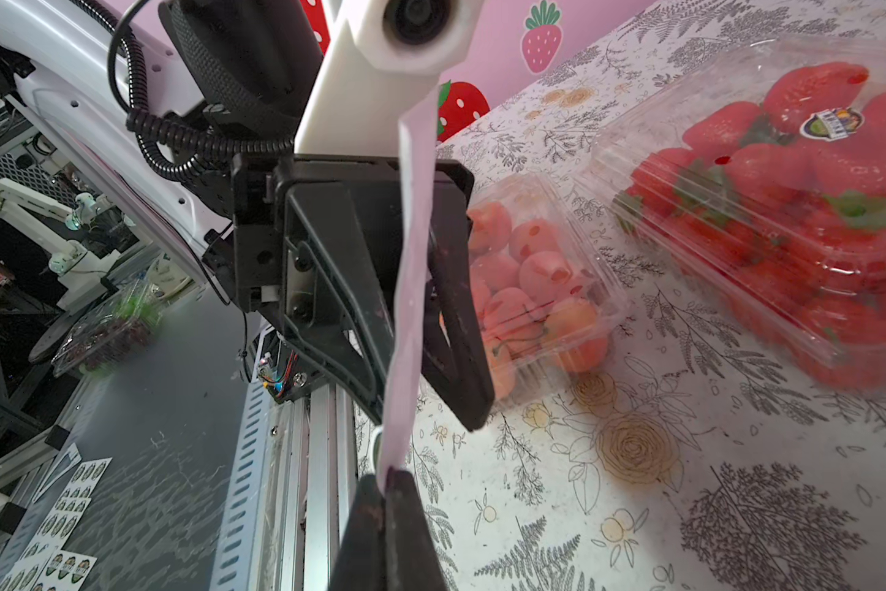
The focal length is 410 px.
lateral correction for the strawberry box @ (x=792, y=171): right
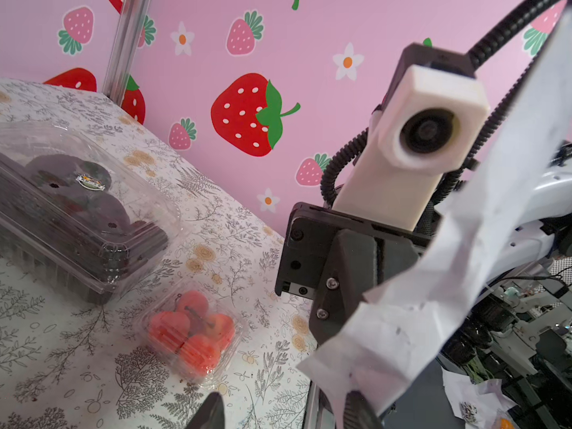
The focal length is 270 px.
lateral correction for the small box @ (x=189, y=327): left
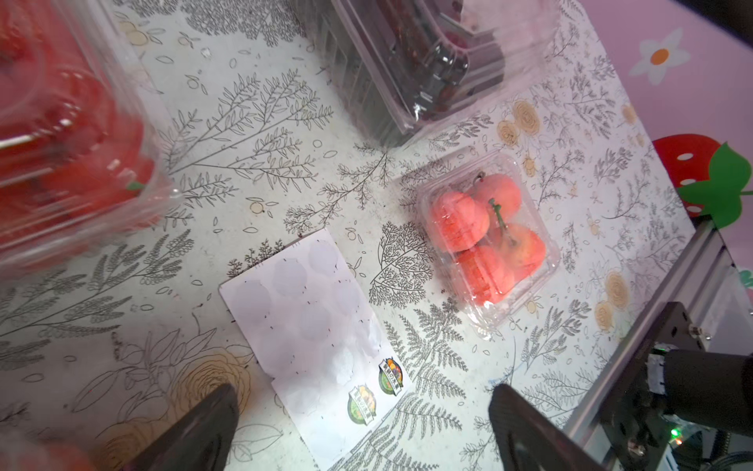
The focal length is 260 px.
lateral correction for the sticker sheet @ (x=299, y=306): left
